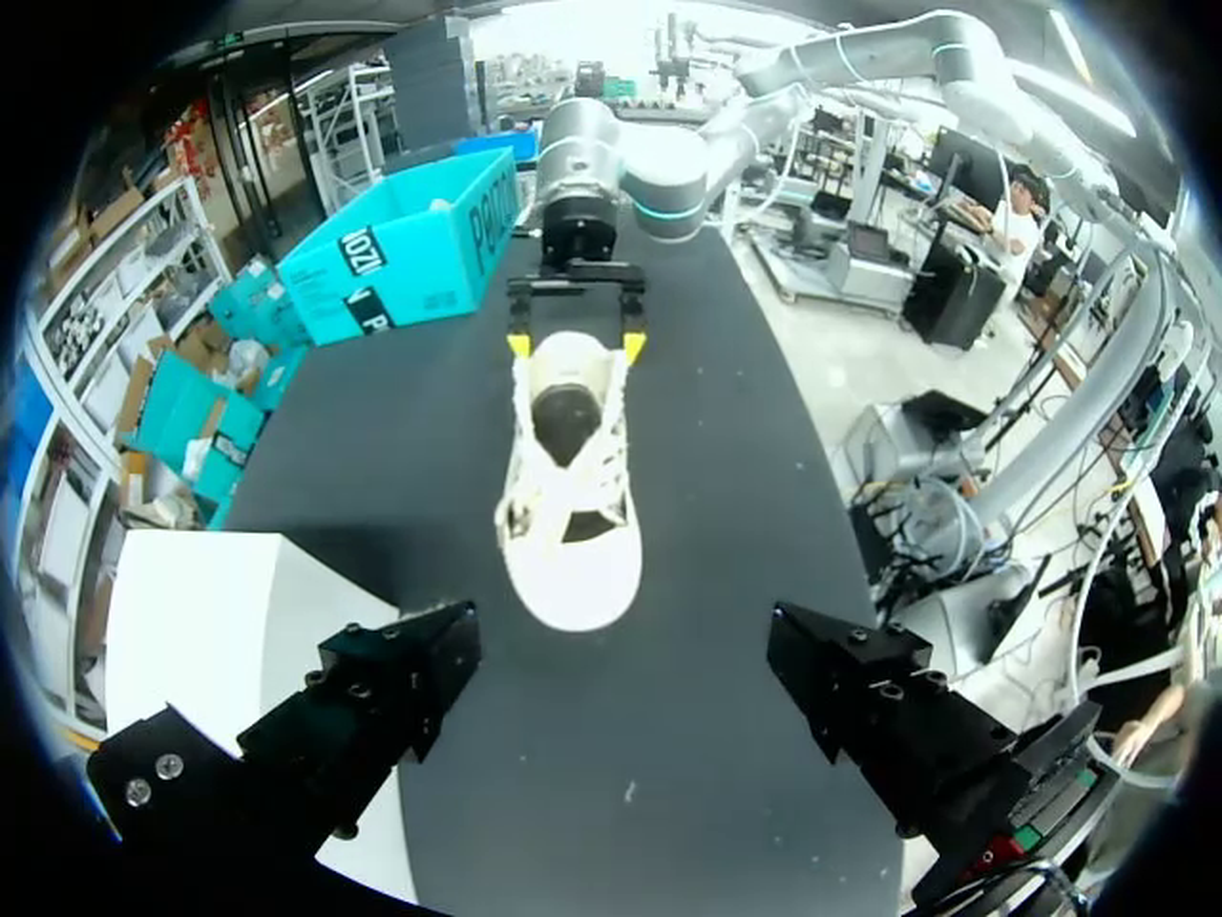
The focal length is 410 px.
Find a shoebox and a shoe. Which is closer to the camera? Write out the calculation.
Shoebox: pixel (409, 256), depth: about 39.0 cm
Shoe: pixel (566, 514), depth: about 25.0 cm
Depths: 25.0 < 39.0
Closer: shoe
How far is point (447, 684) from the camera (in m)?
0.08
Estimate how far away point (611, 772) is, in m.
0.21
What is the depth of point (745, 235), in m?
2.14
